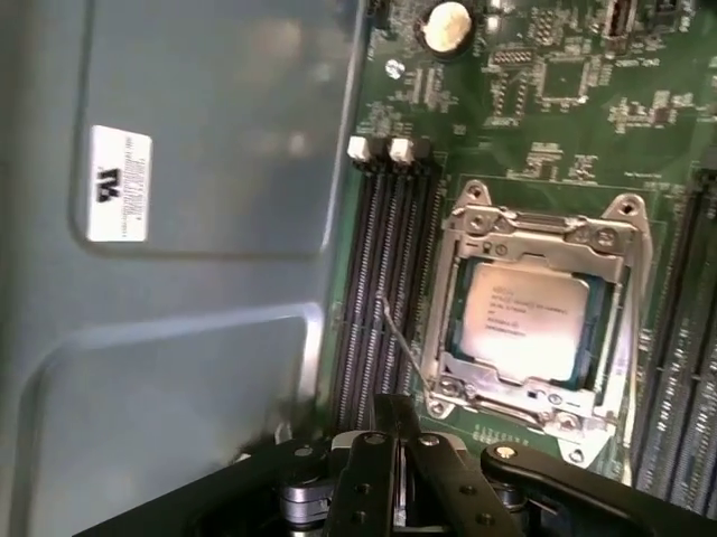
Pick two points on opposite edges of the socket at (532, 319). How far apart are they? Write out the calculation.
Physical span ≈ 7.7 cm
Endpoints: (431, 305), (639, 334)
Span in the image = √((639 - 431)² + (334 - 305)²) = 210 px
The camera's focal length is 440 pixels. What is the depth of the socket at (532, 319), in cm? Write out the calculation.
Depth = focal length × physical span / span in the image = 440 × 7.7 / 210 = 16.1 cm
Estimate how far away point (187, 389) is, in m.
0.16
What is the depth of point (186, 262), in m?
0.14
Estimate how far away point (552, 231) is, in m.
0.16
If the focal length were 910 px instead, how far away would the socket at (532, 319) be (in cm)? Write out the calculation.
Depth = focal length × physical span / span in the image = 910 × 7.7 / 210 = 33.4 cm
